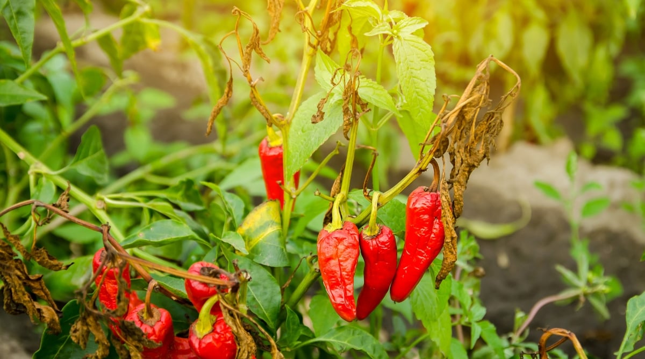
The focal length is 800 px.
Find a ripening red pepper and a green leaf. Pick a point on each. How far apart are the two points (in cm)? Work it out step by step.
Ripening red pepper: pixel (418, 241), depth ~ 53.0 cm
Green leaf: pixel (415, 88), depth ~ 52.7 cm
Difference across the image ~ 10.2 cm
Depth difference = 53.0 - 52.7 = 0.3 cm
Distance = sqrt(difference across the image**2 + depth difference**2) = sqrt(10.2**2 + 0.3**2) = 10.2 cm
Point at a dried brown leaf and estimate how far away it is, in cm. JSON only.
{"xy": [220, 102], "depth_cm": 56.1}
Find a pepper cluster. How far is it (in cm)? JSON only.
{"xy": [380, 255], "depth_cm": 53.2}
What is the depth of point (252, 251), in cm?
59.7
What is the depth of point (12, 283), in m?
0.546
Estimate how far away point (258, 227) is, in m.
0.603
